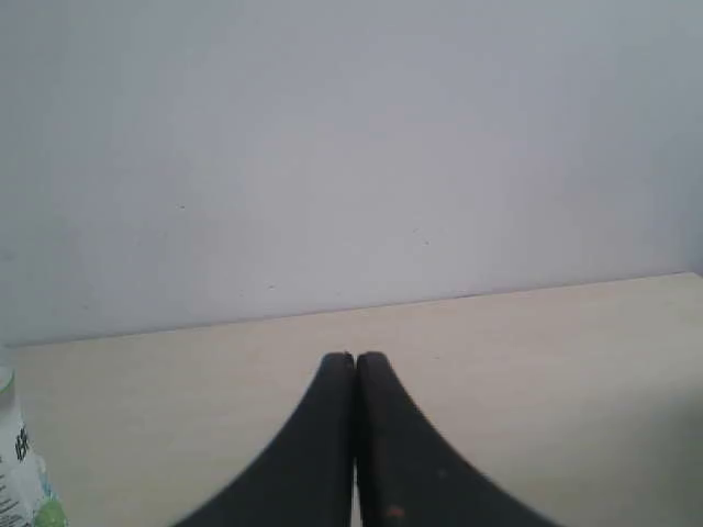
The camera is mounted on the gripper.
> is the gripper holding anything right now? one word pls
No
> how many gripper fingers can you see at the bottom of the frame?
There are two gripper fingers.
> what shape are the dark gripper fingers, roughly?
Tapered, narrowing toward the tips
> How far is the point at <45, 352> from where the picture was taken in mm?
~710 millimetres
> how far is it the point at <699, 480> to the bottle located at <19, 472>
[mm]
~487 millimetres
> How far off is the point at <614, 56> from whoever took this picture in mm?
~642 millimetres
